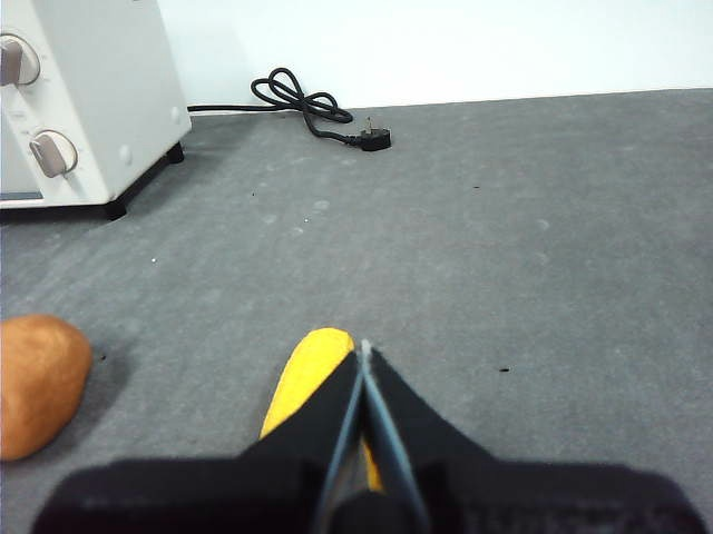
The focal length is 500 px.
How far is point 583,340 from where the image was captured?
300 millimetres

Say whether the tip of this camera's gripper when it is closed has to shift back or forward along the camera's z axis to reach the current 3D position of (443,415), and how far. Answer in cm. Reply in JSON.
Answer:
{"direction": "forward", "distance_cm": 12.9}

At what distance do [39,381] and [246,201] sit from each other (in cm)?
28.3

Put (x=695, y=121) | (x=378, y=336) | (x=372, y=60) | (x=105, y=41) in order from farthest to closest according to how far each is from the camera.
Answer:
(x=372, y=60) > (x=695, y=121) > (x=105, y=41) > (x=378, y=336)

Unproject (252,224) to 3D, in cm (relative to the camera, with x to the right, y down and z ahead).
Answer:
(-10.4, -3.8, 46.0)

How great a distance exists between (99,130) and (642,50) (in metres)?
0.660

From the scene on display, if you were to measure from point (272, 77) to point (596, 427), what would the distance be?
0.620 meters

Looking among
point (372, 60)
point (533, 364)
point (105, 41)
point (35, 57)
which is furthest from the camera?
point (372, 60)

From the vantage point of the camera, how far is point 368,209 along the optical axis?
0.465 m

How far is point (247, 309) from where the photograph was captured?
35.2 cm

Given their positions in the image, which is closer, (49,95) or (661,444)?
(661,444)

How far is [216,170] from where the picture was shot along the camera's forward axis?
57.4cm

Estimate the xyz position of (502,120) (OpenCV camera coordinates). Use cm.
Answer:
(17.4, -18.4, 63.9)

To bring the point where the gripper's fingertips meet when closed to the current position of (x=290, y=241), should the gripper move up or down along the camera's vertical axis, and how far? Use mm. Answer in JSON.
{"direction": "up", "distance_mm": 46}

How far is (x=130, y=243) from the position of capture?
17.54 inches

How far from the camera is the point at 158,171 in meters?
0.583

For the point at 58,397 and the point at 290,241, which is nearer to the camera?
the point at 58,397

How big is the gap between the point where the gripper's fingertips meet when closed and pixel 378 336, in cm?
18.5

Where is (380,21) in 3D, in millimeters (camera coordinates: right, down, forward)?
(20, -325, 671)

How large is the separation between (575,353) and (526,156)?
0.987 ft

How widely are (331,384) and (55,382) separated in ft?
0.699

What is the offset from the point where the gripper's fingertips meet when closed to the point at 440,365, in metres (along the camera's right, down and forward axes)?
(0.044, 0.033, 0.159)

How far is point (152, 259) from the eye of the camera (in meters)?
0.420

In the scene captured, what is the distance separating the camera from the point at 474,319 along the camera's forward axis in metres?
0.324

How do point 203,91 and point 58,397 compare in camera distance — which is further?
point 203,91

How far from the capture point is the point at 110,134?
18.12 inches

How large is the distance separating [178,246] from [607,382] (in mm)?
344
